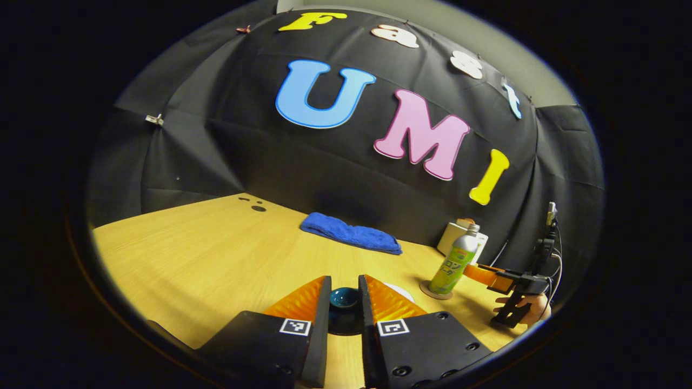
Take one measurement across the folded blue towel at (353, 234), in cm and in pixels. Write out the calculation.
Actual span ≈ 34.8 cm
Endpoints: (303, 220), (400, 248)
Span in pixels = √((400 - 303)² + (248 - 220)²) = 101 px
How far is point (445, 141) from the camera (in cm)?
63.4
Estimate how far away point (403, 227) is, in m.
0.74
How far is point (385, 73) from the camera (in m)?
0.54
